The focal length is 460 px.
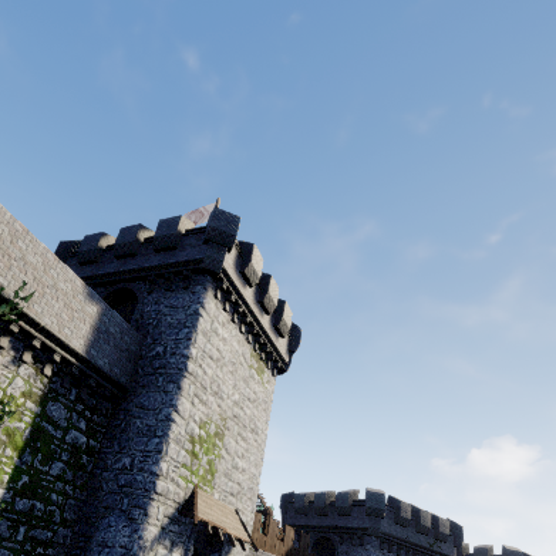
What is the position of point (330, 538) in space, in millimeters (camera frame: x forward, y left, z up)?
(36151, -4346, -21759)

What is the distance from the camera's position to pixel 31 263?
14365 millimetres

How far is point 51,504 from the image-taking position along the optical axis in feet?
46.0

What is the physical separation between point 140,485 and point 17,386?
562 cm

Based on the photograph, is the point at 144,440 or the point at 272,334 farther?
the point at 272,334

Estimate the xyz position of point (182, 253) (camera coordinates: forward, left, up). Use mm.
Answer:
(21624, 4638, 1046)

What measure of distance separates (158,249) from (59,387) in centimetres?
897

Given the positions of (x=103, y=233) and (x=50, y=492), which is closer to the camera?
(x=50, y=492)

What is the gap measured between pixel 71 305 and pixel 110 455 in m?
6.10

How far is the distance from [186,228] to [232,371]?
7.53 meters

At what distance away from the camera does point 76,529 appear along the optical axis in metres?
14.8

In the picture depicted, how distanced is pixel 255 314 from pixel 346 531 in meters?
22.4

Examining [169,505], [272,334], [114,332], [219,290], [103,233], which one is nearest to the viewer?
[169,505]

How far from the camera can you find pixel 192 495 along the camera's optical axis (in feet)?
55.7

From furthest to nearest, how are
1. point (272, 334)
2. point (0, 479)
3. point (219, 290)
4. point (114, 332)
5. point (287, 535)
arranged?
point (287, 535)
point (272, 334)
point (219, 290)
point (114, 332)
point (0, 479)

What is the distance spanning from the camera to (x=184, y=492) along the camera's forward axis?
16707 mm

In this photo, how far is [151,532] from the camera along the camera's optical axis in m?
14.5

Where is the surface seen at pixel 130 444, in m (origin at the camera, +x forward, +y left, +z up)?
(16.39, 5.78, -6.51)

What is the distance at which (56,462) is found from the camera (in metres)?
14.5

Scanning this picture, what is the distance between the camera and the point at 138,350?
1906 cm

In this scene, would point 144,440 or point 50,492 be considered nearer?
point 50,492

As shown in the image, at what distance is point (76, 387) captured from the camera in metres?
15.9

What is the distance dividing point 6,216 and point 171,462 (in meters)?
10.4
